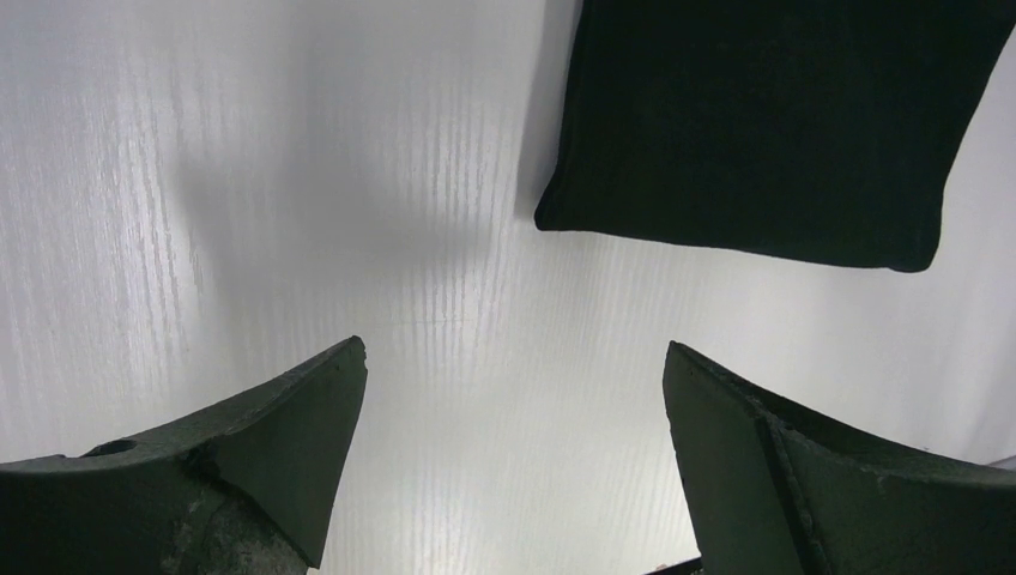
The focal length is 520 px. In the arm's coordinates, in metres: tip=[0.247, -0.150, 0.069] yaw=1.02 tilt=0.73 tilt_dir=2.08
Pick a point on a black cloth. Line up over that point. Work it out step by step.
Black cloth: at (767, 114)
Going straight down, the gripper lands at: (451, 298)
Offset right in the picture ≈ 0.143 m
Offset up in the picture ≈ 0.074 m
Picture right, in the arm's axes = (cos(yaw), sin(yaw)) = (cos(1.02), sin(1.02)) = (0.523, 0.852)
Picture up, in the arm's axes = (-sin(yaw), cos(yaw)) = (-0.852, 0.523)
Move = offset right × picture right + offset up × picture up = 0.143 × (0.523, 0.852) + 0.074 × (-0.852, 0.523) = (0.012, 0.161) m
Target = tip + move = (0.247, -0.150) + (0.012, 0.161) = (0.259, 0.011) m
Length of the move = √(0.012² + 0.161²) = 0.161 m
Lined up already (within 0.02 m)? 0.161 ≥ 0.02, so no
